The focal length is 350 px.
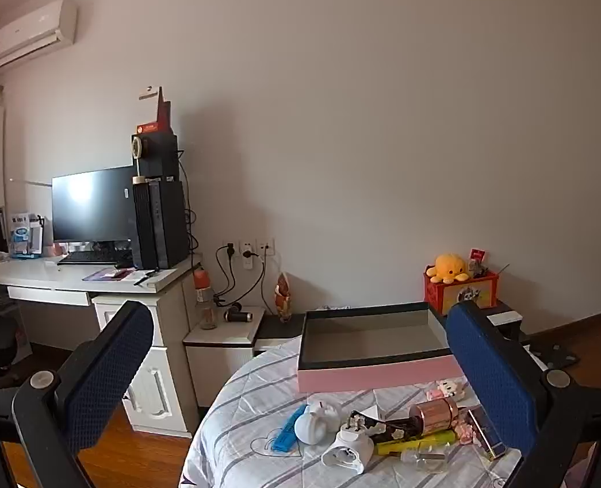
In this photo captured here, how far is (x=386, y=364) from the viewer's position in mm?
536

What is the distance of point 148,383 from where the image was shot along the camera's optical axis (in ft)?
4.169

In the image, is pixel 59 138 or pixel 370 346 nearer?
pixel 370 346

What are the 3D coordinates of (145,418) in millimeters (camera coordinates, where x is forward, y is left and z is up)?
(1312, 665, -783)

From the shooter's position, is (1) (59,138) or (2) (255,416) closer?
(2) (255,416)

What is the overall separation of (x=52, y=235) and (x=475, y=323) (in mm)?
2231

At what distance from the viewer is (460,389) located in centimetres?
46.8

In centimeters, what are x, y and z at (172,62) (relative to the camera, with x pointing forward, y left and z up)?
(158.6, 67.6, 92.8)

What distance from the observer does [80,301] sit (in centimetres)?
120.5

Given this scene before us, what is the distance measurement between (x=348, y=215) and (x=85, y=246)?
4.550 ft

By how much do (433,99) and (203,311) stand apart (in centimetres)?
147.5

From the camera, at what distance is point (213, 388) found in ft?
4.700

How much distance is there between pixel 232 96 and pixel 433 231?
1.188 metres

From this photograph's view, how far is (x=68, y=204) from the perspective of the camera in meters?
1.550

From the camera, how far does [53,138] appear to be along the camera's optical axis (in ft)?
5.499

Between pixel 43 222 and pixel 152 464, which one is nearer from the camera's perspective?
pixel 152 464

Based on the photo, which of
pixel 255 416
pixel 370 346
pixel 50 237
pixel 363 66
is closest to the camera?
pixel 255 416

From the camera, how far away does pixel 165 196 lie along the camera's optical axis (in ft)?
4.619

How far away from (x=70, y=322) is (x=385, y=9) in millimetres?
2573

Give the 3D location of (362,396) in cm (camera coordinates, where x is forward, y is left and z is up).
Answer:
(52.6, -9.7, -24.6)

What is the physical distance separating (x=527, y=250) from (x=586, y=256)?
0.501m

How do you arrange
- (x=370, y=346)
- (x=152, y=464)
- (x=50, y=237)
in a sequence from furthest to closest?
(x=50, y=237), (x=152, y=464), (x=370, y=346)

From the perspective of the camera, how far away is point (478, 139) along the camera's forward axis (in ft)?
5.182
